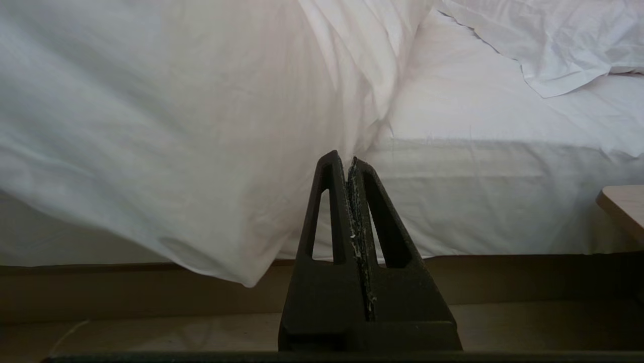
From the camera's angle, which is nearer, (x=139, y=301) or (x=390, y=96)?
(x=390, y=96)

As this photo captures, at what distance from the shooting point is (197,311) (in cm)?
86.8

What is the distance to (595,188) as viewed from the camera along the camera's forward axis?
485 millimetres

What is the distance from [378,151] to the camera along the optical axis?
0.466m

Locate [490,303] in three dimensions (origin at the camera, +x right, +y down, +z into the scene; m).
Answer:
(0.445, 0.315, 0.855)

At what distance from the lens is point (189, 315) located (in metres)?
0.879

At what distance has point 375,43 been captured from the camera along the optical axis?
18.10 inches

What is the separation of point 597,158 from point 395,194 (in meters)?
0.291

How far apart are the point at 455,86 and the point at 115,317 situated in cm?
100.2

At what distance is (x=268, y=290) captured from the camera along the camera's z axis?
805 mm

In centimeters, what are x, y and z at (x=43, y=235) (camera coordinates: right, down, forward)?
(-45.5, 8.3, 52.7)

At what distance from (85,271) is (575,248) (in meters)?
1.013

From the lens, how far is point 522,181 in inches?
18.88

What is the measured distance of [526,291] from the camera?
2.695 feet

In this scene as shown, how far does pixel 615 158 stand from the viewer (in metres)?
0.456

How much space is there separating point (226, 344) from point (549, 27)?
3.183ft

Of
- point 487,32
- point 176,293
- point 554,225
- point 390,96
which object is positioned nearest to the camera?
point 390,96

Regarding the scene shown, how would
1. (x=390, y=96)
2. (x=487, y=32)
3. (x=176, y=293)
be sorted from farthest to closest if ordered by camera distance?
1. (x=176, y=293)
2. (x=487, y=32)
3. (x=390, y=96)

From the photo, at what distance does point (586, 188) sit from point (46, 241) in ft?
2.833

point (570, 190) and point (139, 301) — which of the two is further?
point (139, 301)

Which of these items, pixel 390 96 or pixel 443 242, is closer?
pixel 390 96

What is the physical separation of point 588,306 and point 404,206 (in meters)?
0.723

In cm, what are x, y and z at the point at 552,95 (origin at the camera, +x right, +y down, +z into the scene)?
(35.9, -13.9, 50.2)
